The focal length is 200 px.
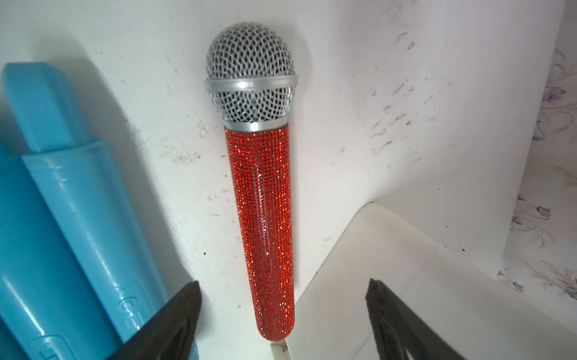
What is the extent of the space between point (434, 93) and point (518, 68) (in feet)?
0.430

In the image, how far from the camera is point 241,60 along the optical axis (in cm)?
10.0

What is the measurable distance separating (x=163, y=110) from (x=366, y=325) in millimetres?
202

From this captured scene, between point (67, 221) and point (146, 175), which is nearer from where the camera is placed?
point (67, 221)

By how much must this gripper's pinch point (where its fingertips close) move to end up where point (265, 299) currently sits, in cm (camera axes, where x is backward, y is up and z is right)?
(-7.4, -4.5, -1.7)

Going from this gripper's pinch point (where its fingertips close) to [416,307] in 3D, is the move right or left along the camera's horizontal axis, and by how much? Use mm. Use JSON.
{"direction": "right", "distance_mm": 89}

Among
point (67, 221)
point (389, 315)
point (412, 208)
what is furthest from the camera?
point (412, 208)

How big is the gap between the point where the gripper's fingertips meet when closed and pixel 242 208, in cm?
6.2

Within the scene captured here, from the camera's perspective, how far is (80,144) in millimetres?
101

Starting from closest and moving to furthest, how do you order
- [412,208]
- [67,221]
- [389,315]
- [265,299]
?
[389,315]
[67,221]
[265,299]
[412,208]

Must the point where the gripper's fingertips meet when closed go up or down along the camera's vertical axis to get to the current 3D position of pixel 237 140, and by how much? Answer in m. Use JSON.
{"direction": "up", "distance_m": 0.071}

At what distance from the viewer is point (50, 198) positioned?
10.0cm

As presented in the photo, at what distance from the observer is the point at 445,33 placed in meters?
0.180

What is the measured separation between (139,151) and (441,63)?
0.263m

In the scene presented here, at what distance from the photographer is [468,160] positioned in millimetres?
261

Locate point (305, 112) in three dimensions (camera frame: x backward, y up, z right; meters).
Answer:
(-0.159, 0.048, 0.015)

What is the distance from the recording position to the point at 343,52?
6.03 inches

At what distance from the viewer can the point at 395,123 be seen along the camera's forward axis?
0.195 m

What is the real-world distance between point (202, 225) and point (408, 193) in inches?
8.93

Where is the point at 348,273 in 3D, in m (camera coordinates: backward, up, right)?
(-0.187, -0.083, 0.058)

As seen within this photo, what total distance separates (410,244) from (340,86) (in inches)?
5.33

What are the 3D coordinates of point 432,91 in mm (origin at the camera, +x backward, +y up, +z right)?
(-198, 79, 144)

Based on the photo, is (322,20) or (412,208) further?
(412,208)

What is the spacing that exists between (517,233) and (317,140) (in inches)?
20.67

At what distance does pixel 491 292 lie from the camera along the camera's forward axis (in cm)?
12.7

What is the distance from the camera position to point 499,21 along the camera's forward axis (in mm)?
198

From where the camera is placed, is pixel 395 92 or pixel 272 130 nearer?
pixel 272 130
